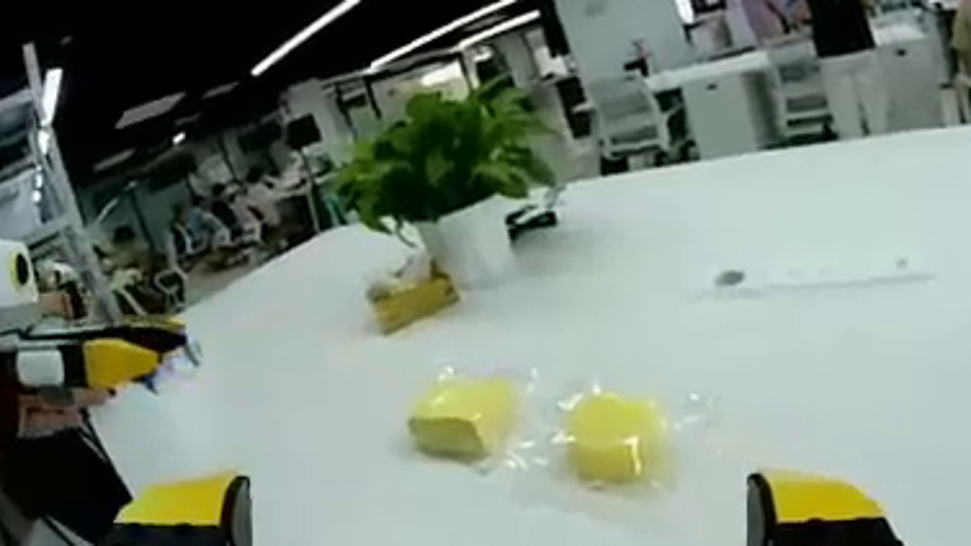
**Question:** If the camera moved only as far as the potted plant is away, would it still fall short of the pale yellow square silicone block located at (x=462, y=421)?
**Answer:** no

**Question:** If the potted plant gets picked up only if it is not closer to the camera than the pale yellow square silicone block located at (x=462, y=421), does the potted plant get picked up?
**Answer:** yes

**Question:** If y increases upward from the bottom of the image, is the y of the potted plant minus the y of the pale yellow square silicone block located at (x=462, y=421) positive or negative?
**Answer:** positive

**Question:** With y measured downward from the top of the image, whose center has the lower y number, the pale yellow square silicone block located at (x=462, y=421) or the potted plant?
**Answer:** the potted plant

